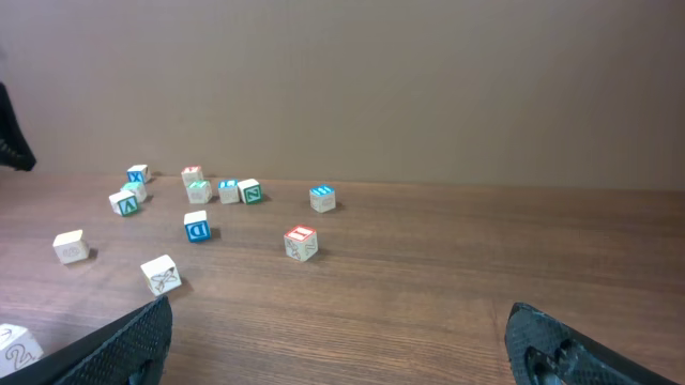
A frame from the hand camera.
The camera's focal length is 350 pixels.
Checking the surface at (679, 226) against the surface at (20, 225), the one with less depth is the surface at (679, 226).
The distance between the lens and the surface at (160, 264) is 38.3 centimeters.
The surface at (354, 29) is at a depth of 52.6 centimeters.
